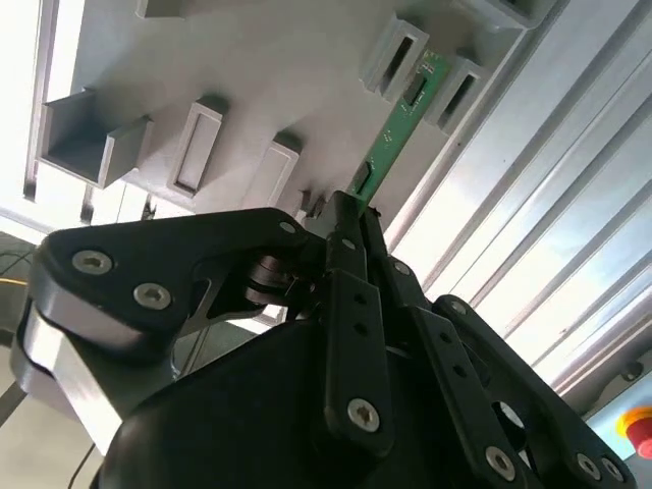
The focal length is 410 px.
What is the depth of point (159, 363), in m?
0.07
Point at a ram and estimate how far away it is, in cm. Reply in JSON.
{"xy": [392, 132], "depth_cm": 16.2}
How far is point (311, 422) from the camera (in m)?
0.07
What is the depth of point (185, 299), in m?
0.08
